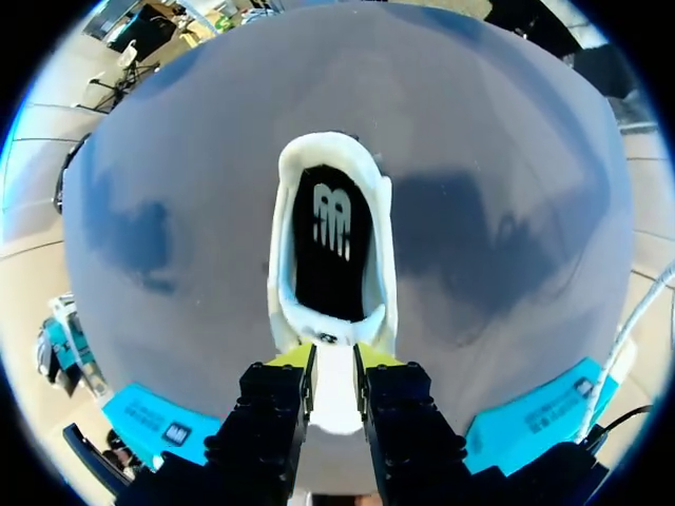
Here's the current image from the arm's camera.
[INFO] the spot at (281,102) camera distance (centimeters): 19.3
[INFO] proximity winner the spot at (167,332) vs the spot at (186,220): spot at (186,220)
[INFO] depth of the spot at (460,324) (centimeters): 21.9
